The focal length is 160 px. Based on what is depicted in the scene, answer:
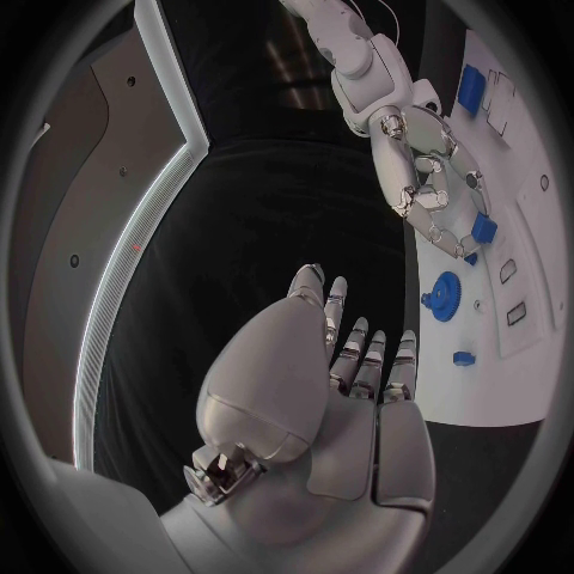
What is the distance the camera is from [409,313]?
271 mm

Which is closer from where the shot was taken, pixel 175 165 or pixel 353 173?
pixel 353 173

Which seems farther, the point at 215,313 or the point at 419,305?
the point at 215,313

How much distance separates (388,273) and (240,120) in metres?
1.654

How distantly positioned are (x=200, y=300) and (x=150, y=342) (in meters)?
0.347

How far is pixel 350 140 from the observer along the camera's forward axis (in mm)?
927

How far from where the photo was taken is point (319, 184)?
788mm

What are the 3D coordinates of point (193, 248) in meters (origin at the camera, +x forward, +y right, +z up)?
(0.785, -0.526, 0.172)

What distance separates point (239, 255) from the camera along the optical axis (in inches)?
27.31

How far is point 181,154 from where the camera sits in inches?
45.25

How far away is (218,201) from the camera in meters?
0.915

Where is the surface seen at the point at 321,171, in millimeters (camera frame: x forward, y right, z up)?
(839, 179, 534)

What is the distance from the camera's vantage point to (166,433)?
0.434 meters

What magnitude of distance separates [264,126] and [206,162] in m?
0.633

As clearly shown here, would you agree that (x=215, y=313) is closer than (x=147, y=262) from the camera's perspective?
Yes

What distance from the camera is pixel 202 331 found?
581 millimetres

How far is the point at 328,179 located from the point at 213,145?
1561mm
